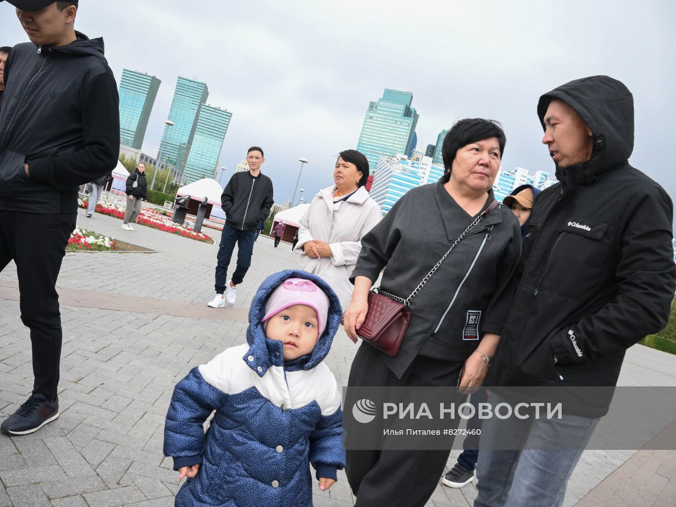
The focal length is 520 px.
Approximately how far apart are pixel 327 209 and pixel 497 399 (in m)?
2.29

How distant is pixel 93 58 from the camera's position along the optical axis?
8.83 ft

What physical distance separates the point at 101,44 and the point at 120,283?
508 cm

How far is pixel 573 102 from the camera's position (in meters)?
2.01

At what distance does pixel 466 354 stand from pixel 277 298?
3.17 ft

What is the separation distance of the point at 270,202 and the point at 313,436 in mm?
6104

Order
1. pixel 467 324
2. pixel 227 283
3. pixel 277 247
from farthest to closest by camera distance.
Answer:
pixel 277 247 > pixel 227 283 > pixel 467 324

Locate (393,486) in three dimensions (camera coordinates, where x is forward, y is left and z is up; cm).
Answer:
(234, -25, -105)

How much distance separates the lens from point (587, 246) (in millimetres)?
1922

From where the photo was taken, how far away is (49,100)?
8.51 ft

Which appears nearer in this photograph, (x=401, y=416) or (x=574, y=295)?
(x=574, y=295)

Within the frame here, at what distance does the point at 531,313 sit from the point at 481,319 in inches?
16.4

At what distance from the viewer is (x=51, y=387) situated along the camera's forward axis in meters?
2.86

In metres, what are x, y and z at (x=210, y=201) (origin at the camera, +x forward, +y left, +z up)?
(31.11, 7.64, 3.08)

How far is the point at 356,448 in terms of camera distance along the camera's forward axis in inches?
102

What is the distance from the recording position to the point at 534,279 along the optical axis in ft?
6.82

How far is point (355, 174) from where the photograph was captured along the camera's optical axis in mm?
4147

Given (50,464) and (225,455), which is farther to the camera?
(50,464)

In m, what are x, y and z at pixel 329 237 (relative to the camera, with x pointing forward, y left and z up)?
(4.12, 0.07, 0.12)

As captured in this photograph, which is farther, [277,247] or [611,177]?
[277,247]

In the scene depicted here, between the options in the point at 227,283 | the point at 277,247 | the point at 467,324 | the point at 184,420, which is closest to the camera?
the point at 184,420

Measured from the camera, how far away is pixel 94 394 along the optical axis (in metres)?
3.47

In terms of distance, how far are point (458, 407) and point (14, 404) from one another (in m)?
2.54
